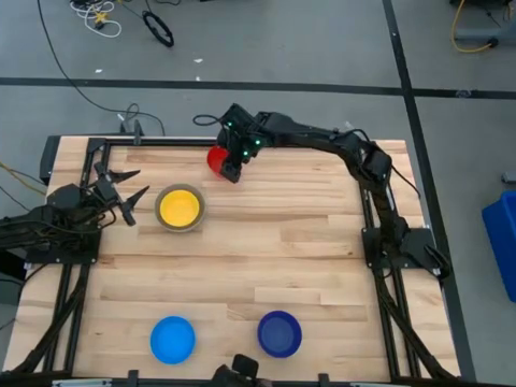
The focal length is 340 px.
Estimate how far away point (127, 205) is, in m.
0.87
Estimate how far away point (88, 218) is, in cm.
85.0
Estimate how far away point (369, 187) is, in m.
0.76
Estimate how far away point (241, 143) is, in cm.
92.2
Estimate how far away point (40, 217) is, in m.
0.82
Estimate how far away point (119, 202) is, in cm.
86.8
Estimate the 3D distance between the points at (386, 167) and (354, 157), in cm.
8.2
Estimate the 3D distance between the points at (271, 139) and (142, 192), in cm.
35.8
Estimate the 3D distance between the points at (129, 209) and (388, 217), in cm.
65.2
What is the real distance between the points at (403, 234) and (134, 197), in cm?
71.7
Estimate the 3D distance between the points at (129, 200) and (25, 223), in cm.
24.9
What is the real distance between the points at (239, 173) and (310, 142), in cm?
23.2
